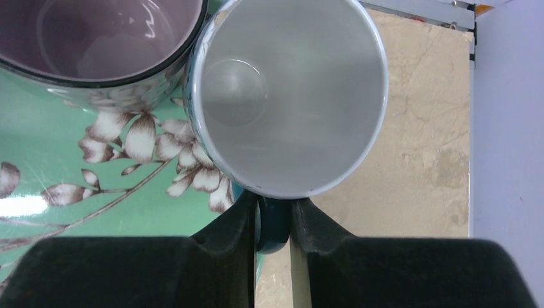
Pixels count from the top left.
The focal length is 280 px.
Which is closer: the point at (118, 47), the point at (480, 237)?
A. the point at (118, 47)
B. the point at (480, 237)
A
Between the point at (389, 187) and the point at (161, 78), which is further from where the shot was taken?
A. the point at (161, 78)
B. the point at (389, 187)
B
How far away does the point at (18, 43) sit from the point where this was shot?
A. 26.5 centimetres
B. 15.3 centimetres
B
camera to the point at (513, 165) distance pls
A. 30.8 centimetres
B. 8.1 centimetres
C. 15.8 centimetres
A
What's the camera's distance to the point at (320, 237)?
A. 15.2 centimetres
B. 7.6 centimetres
B
Measure how far the point at (18, 43) and the point at (320, 237) are from each other.
A. 41.6 centimetres
B. 4.2 centimetres
C. 9.0 centimetres
D. 19.3 centimetres
D
Using depth, how far is the point at (480, 237) from the point at (389, 187)?
A. 17.3 centimetres
B. 7.3 centimetres
C. 11.2 centimetres
D. 4.7 centimetres
A
